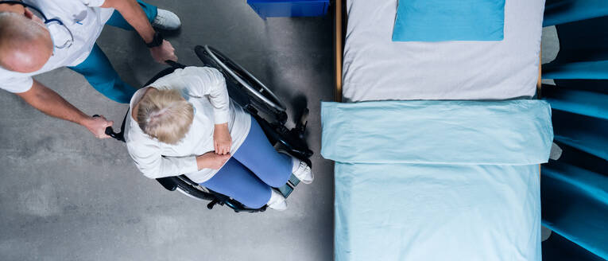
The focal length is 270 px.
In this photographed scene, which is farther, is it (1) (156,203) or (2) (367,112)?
(1) (156,203)

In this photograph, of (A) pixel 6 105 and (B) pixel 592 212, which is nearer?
(B) pixel 592 212

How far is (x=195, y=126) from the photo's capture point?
1.15 metres

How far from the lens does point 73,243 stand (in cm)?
198

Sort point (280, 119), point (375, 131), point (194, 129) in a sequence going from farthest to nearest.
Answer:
point (280, 119) > point (375, 131) > point (194, 129)

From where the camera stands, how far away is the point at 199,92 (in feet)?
3.59

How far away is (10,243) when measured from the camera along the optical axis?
199cm

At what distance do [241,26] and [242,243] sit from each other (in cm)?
157

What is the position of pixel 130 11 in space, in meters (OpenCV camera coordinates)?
(-0.81, -0.55, 1.26)

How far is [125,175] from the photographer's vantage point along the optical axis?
1974 millimetres

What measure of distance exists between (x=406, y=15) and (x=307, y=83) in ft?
2.70

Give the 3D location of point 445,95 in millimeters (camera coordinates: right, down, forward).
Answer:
(728, -178, 1389)

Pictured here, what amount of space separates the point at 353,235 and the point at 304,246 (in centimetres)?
69

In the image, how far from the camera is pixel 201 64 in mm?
1973

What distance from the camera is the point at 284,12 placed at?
1.86m

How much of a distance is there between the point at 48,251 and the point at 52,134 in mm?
865

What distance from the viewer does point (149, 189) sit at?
1.97 metres

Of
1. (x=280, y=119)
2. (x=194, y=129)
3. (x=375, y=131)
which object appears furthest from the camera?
(x=280, y=119)

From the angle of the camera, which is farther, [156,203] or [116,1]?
[156,203]

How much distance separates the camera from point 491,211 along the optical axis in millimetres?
1318

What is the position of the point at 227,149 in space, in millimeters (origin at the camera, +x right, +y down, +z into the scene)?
(-365, 93, 1292)

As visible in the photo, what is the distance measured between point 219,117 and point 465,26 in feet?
4.12

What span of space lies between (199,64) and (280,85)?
24.3 inches
